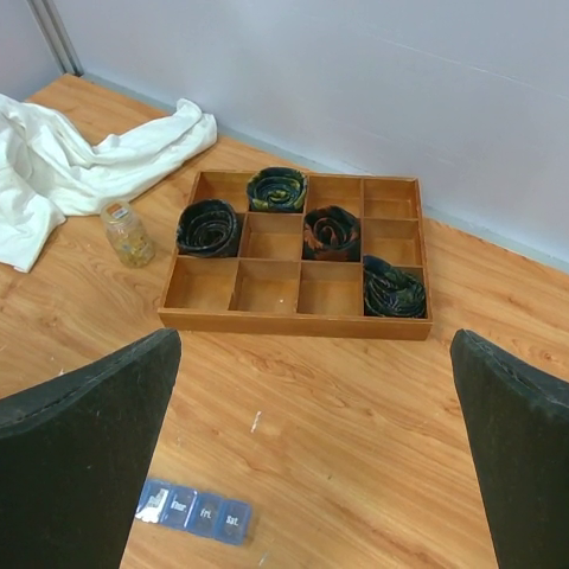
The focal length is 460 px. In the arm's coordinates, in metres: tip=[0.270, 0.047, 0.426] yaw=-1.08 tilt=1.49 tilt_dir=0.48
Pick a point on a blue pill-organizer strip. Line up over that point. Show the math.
Blue pill-organizer strip: pixel (204, 515)
Spot straight below the gripper: (304, 527)
Gap right in the picture ~ -0.104 m
Gap up in the picture ~ 0.008 m
Picture right, in the arm's axes = (cos(yaw), sin(yaw)) = (cos(-1.08), sin(-1.08)) = (0.471, -0.882)
Picture up, in the arm's axes = (-sin(yaw), cos(yaw)) = (0.882, 0.471)
Move = gap right * picture right + gap up * picture up = -0.104 * (0.471, -0.882) + 0.008 * (0.882, 0.471) = (-0.042, 0.095) m
Target = tip + move = (0.270, 0.047) + (-0.042, 0.095) = (0.228, 0.142) m
Distance to move = sqrt((-0.042)**2 + 0.095**2) = 0.104 m
Lined up before the move (within 0.02 m)? 0.104 >= 0.02, so no
